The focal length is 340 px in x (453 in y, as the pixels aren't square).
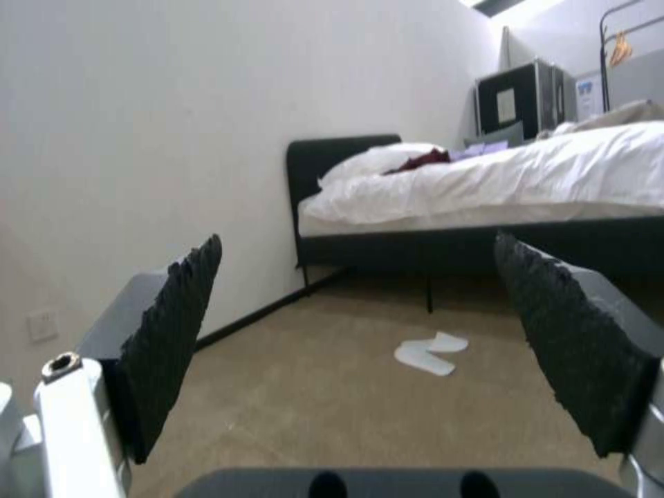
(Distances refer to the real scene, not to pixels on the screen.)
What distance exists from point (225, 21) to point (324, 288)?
1473 millimetres

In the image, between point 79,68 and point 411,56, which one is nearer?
point 79,68

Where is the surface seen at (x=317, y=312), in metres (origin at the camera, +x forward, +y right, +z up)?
(2.106, -0.098, -0.290)

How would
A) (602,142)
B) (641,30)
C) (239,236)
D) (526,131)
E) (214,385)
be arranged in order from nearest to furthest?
(602,142), (214,385), (239,236), (641,30), (526,131)

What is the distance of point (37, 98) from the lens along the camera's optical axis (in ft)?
4.644

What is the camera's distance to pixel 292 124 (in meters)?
2.393

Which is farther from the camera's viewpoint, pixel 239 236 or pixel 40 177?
pixel 239 236

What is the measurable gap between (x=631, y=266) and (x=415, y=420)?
900 mm

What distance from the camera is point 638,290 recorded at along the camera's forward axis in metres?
1.244

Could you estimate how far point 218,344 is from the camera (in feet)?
6.374

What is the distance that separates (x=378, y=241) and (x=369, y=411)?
2.978 ft

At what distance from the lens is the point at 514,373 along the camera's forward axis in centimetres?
115.8

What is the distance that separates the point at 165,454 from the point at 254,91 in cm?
165.5

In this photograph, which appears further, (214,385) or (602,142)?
(214,385)

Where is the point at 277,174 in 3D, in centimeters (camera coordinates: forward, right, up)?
(230.5, -37.9, 38.3)

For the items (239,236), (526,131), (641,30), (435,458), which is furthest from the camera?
(526,131)

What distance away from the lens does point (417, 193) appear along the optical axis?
1675 millimetres

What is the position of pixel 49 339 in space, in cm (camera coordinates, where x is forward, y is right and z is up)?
(144.4, -121.3, -28.7)

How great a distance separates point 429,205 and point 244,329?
1.214m

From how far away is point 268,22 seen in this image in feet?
7.398

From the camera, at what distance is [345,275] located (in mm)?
2760

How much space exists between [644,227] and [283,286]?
184.6 centimetres

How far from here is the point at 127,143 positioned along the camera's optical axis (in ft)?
5.447
